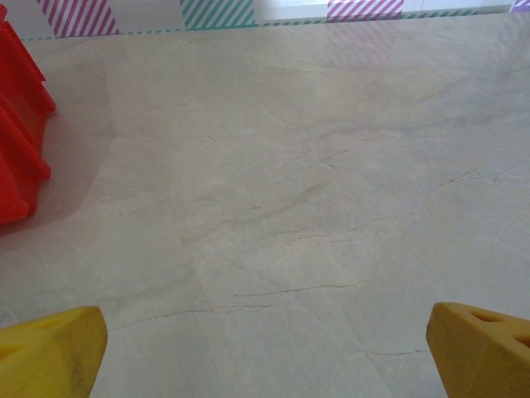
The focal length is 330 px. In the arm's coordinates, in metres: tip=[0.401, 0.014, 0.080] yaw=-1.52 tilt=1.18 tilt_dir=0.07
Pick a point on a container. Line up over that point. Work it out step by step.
Container: pixel (16, 157)
Going straight down, the gripper lands at: (275, 380)
Offset right in the image: about -0.157 m
Offset up in the image: about 0.120 m
Image right, in the arm's axes = (cos(yaw), sin(yaw)) = (cos(-1.52), sin(-1.52)) = (0.051, -0.999)
Image up, in the arm's axes = (-sin(yaw), cos(yaw)) = (0.999, 0.051)
Move = offset right * image right + offset up * image up = -0.157 * (0.051, -0.999) + 0.120 * (0.999, 0.051) = (0.112, 0.163) m
New position = tip + move = (0.401, 0.014) + (0.112, 0.163) = (0.513, 0.177) m
Distance to move = sqrt(0.112^2 + 0.163^2) = 0.198 m
Lined up already (within 0.02 m)? 0.198 >= 0.02, so no
